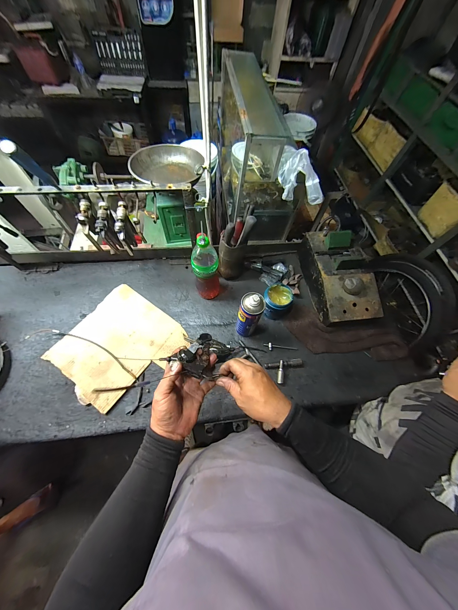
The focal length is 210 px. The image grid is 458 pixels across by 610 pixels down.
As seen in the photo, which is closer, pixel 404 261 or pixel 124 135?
pixel 404 261

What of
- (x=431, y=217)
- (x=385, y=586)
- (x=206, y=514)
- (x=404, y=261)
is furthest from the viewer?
(x=404, y=261)

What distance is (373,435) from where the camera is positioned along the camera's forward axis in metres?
0.582

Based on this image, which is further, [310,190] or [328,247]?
[328,247]

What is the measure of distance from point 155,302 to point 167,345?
16.8 cm

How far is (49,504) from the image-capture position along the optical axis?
1.097m

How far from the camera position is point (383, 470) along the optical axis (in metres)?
0.329

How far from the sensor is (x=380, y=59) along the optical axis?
4.492ft

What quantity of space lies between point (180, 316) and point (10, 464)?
4.763 ft

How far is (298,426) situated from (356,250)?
0.645 m

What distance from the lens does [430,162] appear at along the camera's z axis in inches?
51.82

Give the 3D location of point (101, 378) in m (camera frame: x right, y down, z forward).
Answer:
(-0.379, 0.219, 0.626)

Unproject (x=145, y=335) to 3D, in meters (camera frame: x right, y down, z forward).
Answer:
(-0.271, 0.100, 0.685)

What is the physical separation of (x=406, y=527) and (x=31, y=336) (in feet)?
3.185

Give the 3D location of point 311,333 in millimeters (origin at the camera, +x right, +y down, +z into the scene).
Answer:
(279, 98, 717)

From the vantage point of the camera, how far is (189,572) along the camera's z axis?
0.204m

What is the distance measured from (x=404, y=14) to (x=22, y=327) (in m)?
2.451

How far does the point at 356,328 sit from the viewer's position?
28.30 inches

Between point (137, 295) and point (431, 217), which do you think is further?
point (431, 217)

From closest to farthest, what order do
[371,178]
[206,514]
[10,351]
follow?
[206,514], [10,351], [371,178]

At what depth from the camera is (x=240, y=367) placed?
0.396 m

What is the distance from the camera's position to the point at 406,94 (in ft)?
4.063

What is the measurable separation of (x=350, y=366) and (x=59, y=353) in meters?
0.914
